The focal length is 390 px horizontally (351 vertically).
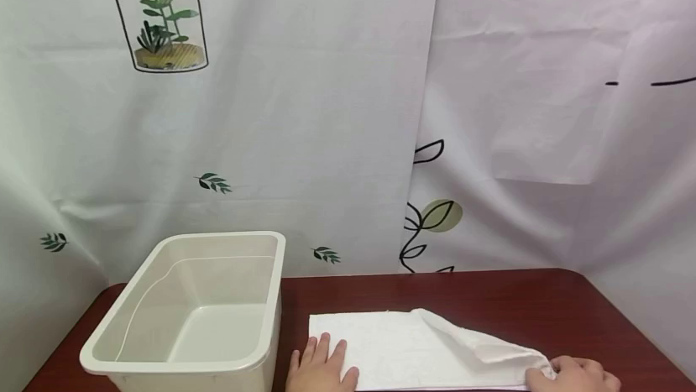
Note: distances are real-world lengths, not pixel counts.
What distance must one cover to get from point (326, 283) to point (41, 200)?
0.571 m

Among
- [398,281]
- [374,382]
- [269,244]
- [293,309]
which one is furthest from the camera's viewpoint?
[398,281]

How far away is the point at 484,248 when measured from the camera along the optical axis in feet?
2.636

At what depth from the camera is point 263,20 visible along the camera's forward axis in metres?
0.572

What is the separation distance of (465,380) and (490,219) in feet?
1.109

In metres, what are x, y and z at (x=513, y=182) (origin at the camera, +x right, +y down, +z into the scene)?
(0.282, -0.023, 0.722)

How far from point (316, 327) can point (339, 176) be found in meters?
0.302

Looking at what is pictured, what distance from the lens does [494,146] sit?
69.9 cm

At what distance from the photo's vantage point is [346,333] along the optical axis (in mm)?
643

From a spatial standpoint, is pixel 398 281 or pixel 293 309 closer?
pixel 293 309

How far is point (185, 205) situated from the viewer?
69.6 centimetres

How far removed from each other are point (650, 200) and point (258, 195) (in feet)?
1.984

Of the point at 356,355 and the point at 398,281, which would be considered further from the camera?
the point at 398,281

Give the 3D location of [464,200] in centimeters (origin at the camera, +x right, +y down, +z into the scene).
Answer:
(21.3, 1.3, 76.1)

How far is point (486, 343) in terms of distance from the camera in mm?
553

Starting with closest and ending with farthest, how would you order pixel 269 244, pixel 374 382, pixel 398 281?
pixel 374 382
pixel 269 244
pixel 398 281

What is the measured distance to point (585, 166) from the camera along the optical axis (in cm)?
66.1

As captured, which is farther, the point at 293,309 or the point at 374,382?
the point at 293,309

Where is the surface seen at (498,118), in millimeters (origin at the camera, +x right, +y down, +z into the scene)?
(237, -135, 679)

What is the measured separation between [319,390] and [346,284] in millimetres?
350

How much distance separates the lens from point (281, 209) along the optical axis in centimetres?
73.2

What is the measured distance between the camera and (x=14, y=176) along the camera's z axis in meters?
0.518

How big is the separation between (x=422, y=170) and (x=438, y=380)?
1.257 feet
